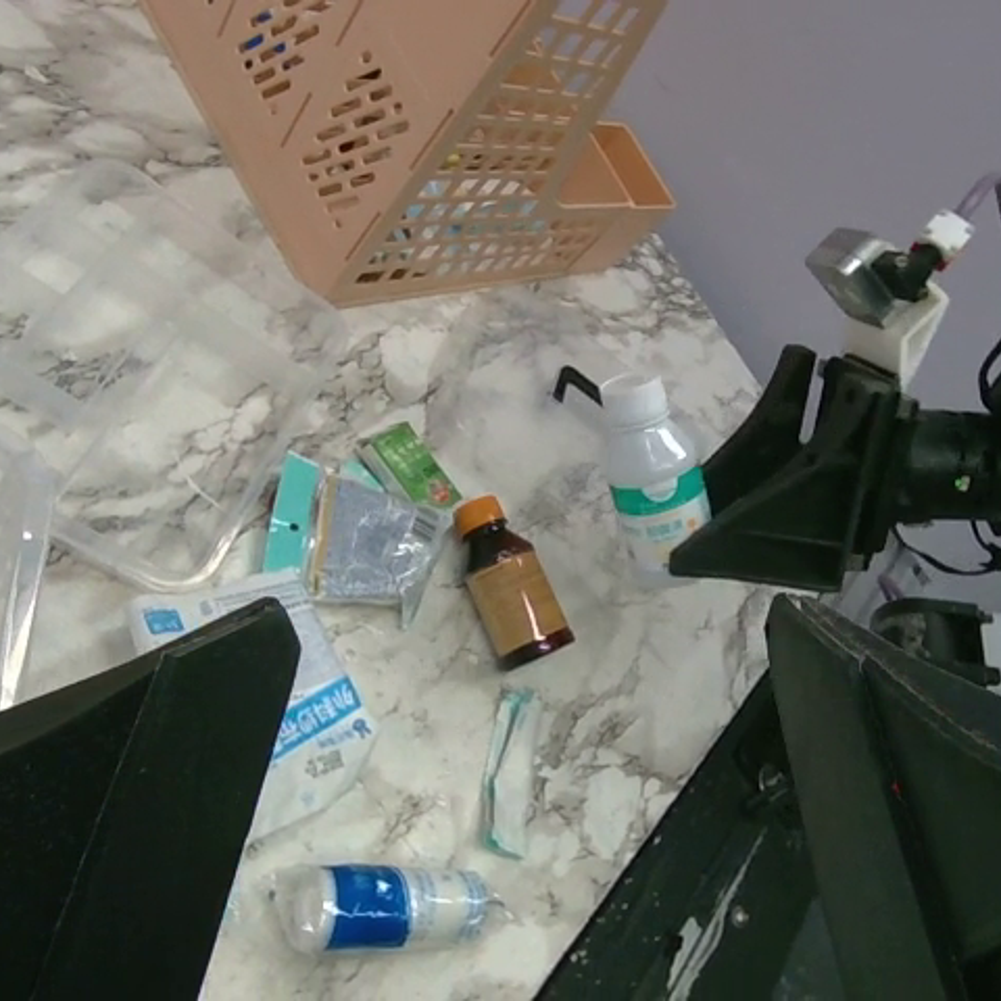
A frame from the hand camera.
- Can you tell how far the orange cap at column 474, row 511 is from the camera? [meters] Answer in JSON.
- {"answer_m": 0.473}
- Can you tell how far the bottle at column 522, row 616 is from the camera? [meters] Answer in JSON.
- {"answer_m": 0.452}
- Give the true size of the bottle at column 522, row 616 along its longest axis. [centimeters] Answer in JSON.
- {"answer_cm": 9.7}
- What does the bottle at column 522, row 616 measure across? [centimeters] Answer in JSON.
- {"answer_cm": 4.1}
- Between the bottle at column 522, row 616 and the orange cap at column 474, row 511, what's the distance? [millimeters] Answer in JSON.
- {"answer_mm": 68}
